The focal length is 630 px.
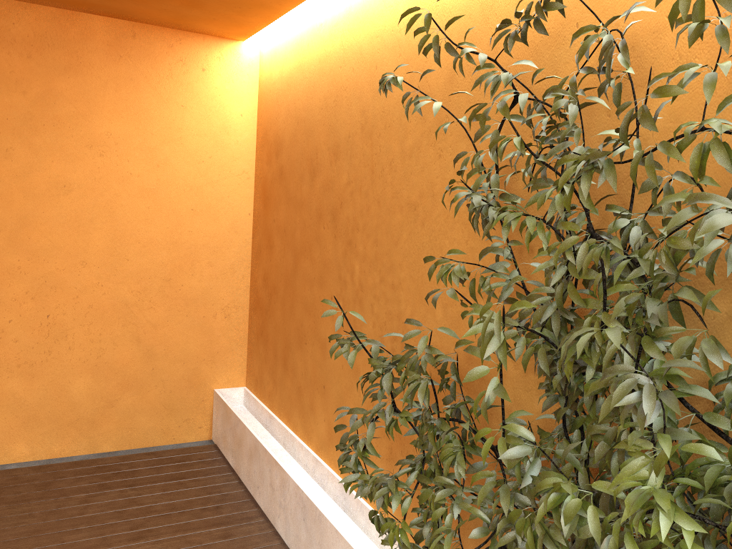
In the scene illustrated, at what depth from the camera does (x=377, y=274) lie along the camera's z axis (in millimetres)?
3088

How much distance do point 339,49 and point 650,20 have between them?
2041 mm

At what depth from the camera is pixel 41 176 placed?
413cm

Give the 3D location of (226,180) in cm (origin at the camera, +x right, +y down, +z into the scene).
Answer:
(-103, -70, 469)

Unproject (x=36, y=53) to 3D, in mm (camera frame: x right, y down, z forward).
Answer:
(-2093, -1402, 4031)

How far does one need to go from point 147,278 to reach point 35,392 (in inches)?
41.3

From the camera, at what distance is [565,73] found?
6.57 feet

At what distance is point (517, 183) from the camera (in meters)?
2.20

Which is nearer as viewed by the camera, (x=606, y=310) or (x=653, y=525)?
(x=653, y=525)

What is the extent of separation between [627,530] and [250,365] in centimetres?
390

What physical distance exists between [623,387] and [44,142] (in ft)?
13.2

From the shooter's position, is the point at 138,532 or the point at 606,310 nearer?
the point at 606,310

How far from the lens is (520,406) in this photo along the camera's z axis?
2.18 meters

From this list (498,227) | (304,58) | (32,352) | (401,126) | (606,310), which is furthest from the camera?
(32,352)

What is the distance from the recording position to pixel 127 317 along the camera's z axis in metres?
4.49

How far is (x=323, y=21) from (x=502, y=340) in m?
2.80

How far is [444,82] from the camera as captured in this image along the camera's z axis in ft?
8.50

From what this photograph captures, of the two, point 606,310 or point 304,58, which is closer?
point 606,310

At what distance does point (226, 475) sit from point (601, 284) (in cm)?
337

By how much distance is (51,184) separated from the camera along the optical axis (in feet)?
13.7

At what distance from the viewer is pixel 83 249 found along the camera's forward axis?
4303 millimetres

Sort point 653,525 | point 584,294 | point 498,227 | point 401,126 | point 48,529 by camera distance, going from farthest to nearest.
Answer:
point 48,529
point 401,126
point 498,227
point 584,294
point 653,525

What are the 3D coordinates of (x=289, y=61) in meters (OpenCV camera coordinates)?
(-0.50, -1.40, 4.15)
